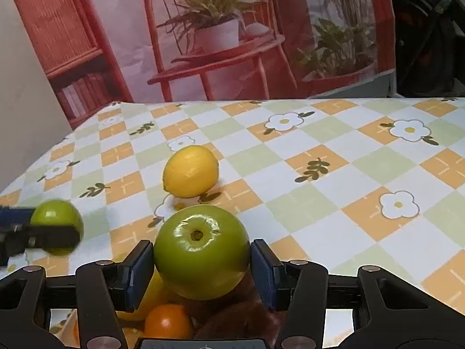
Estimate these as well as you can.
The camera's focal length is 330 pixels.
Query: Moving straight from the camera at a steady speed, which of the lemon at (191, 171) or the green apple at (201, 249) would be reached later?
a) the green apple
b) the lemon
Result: b
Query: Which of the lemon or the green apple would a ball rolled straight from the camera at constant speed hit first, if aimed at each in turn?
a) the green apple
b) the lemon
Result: a
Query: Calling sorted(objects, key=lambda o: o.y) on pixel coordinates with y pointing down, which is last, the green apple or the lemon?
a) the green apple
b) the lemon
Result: a
